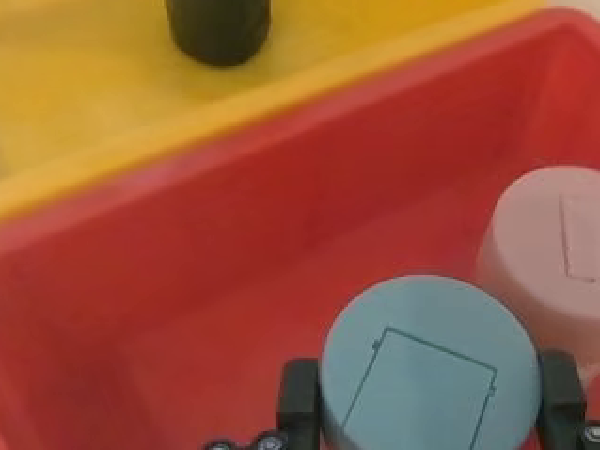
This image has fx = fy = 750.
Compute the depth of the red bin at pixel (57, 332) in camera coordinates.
It's 23.0 cm away.

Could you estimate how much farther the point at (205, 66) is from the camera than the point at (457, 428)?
The point at (205, 66) sits 17.2 cm further back.

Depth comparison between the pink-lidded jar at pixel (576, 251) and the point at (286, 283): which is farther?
Looks like the point at (286, 283).

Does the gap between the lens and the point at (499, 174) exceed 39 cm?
no

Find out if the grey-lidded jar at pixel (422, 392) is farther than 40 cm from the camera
no

